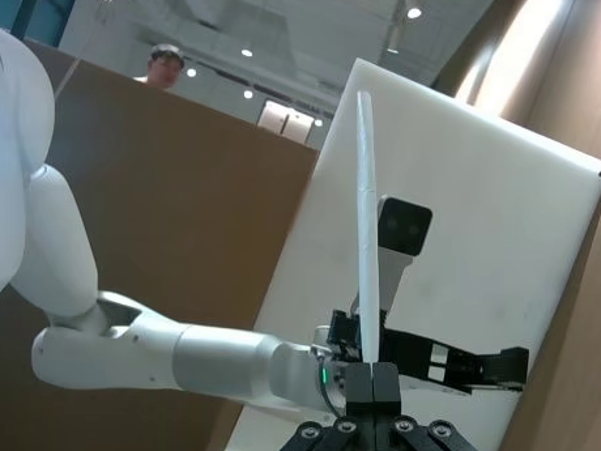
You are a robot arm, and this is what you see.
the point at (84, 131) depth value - 98.1 centimeters
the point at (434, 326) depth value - 92.7 centimeters
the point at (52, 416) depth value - 97.6 centimeters
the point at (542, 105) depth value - 149.7 centimeters
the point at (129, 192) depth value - 97.4 centimeters
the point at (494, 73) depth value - 235.6 centimeters
